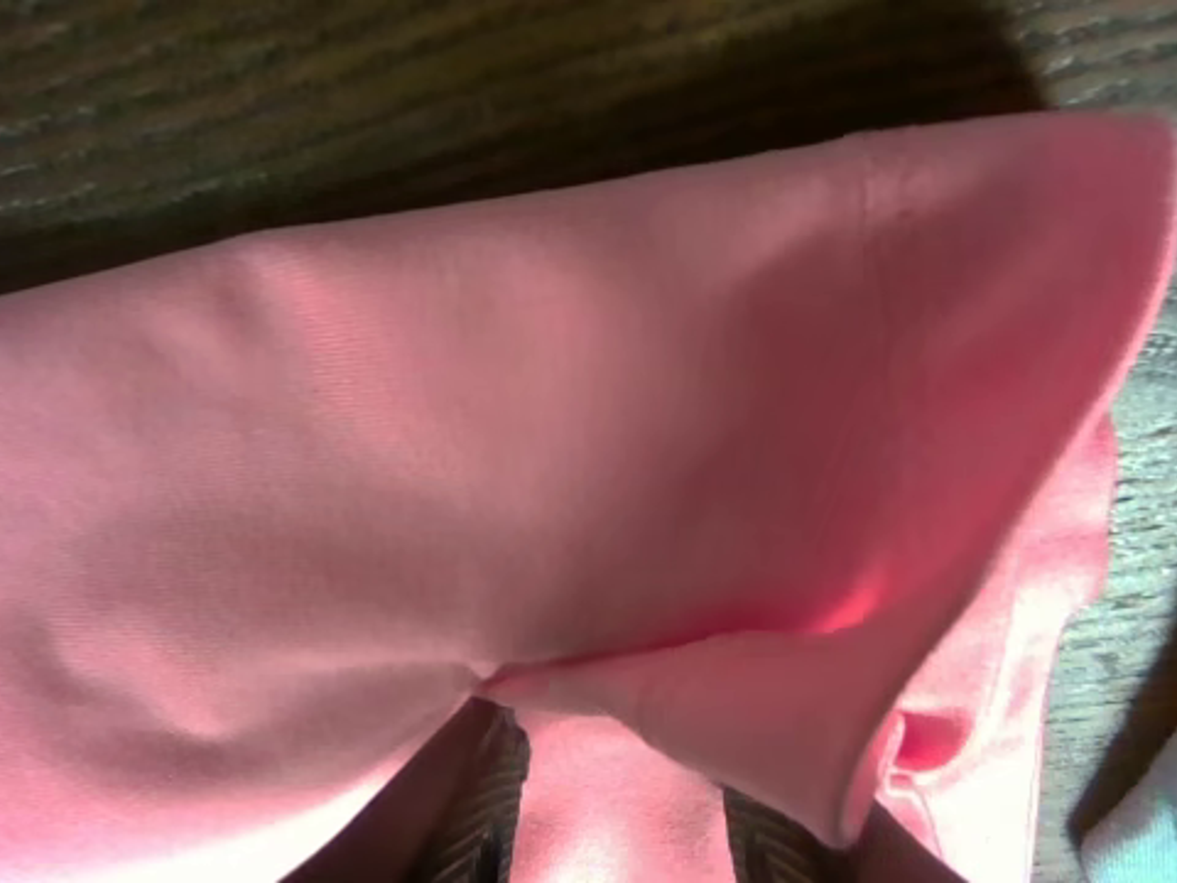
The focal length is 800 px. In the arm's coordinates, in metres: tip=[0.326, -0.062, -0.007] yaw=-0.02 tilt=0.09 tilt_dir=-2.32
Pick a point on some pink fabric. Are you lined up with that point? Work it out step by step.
Pink fabric: at (631, 440)
Going straight down, the gripper lands at: (619, 727)
Gap right in the image ≈ 0.000 m
Gap up in the image ≈ 0.039 m
Image right, in the arm's axes = (cos(yaw), sin(yaw)) = (cos(-0.02), sin(-0.02)) = (1.000, -0.020)
Image up, in the arm's axes = (-sin(yaw), cos(yaw)) = (0.020, 1.000)
Move = gap right · image right + gap up · image up = 0.000 · (1.000, -0.020) + 0.039 · (0.020, 1.000) = (0.001, 0.039) m
New position = tip + move = (0.326, -0.062) + (0.001, 0.039) = (0.327, -0.023) m
Distance to move = √(0.001² + 0.039²) = 0.039 m
Lined up (within 0.02 m)? 0.039 ≥ 0.02, so no
